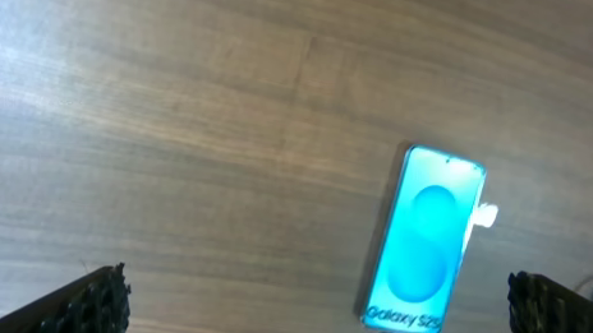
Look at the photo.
A string stretched from point x=432, y=58 to point x=524, y=68 would measure 88 millimetres.
From the look of it, point x=493, y=189 is 339 millimetres from the camera.
The range from the camera to point x=174, y=272 is 296 millimetres.
